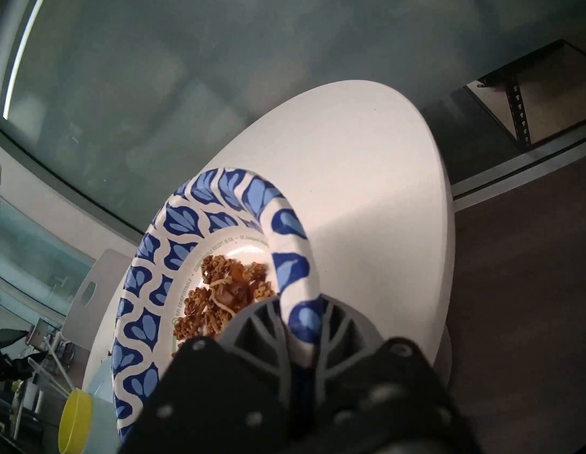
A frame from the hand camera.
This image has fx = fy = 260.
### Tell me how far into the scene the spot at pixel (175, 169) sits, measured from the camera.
1.041 m.

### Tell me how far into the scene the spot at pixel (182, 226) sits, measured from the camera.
0.201 m.

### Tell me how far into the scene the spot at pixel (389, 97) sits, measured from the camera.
0.327 m.

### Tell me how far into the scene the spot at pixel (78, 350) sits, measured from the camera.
3.851 m.

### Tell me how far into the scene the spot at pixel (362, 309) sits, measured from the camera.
0.187 m.

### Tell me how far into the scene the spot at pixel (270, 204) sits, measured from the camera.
0.123 m.

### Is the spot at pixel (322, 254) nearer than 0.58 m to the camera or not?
Yes.

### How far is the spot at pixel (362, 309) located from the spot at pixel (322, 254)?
0.073 m.

